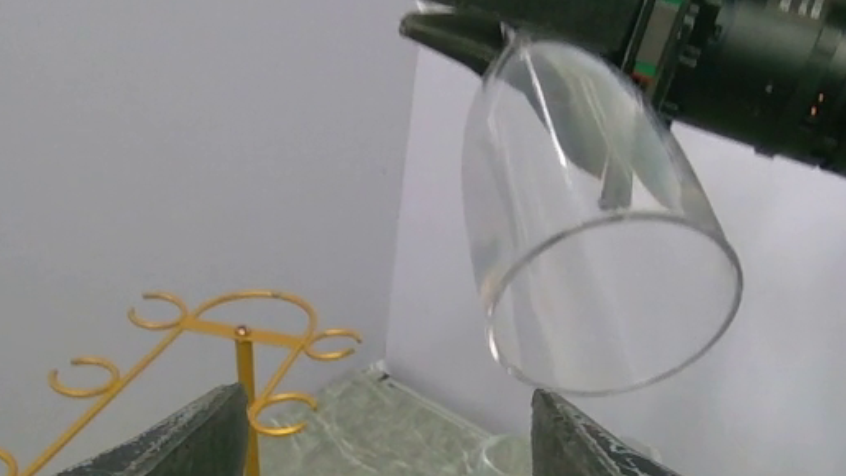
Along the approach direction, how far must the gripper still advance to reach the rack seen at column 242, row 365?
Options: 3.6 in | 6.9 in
6.9 in

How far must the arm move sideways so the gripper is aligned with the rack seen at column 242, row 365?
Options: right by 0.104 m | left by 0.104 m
left by 0.104 m

